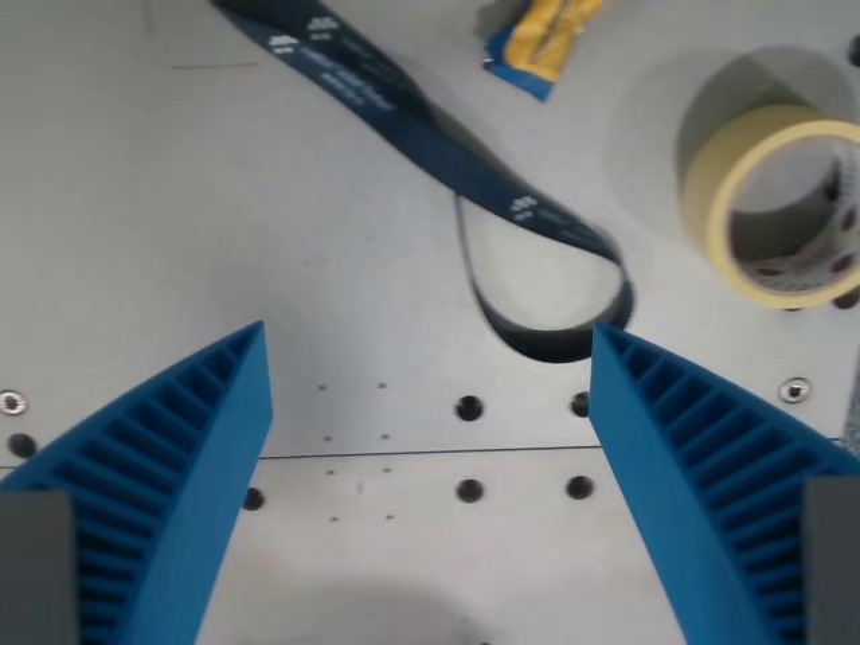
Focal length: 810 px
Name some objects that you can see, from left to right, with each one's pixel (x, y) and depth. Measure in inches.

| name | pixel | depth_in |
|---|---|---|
| dark blue lanyard | [304, 35] | 16.0 |
| yellow and blue wrapper | [531, 53] | 15.4 |
| yellow masking tape roll | [827, 268] | 17.0 |

